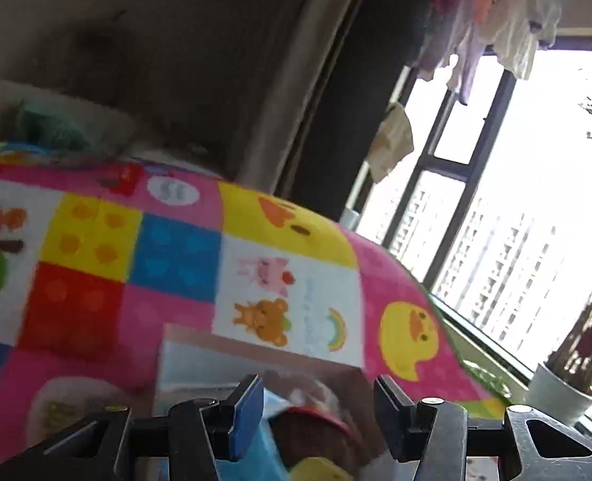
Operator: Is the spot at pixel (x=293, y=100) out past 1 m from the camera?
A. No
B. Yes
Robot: A. No
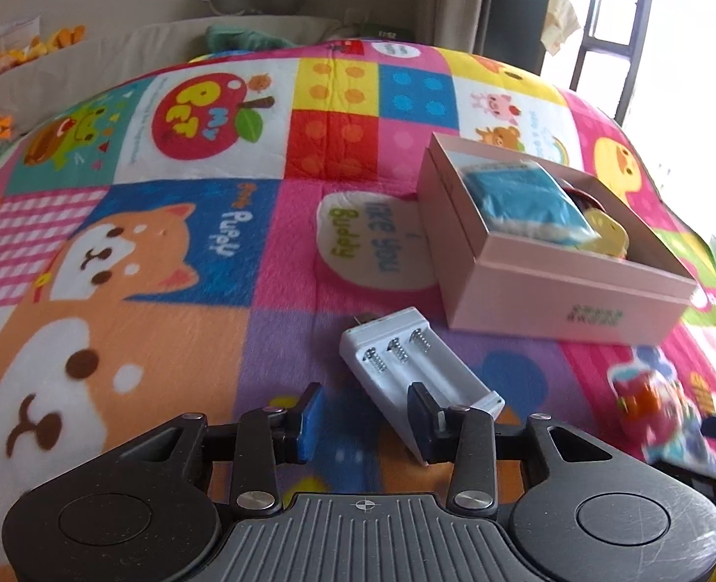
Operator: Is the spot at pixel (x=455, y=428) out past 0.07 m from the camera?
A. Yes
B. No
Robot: A. Yes
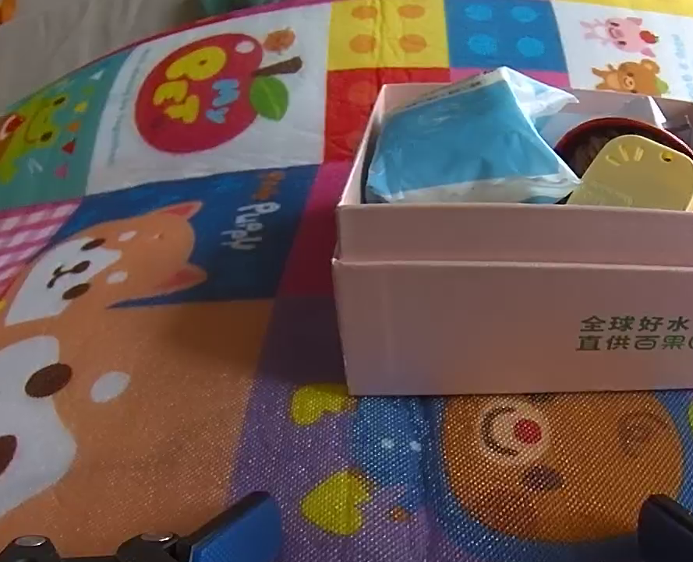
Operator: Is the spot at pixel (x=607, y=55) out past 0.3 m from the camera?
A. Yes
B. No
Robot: A. Yes
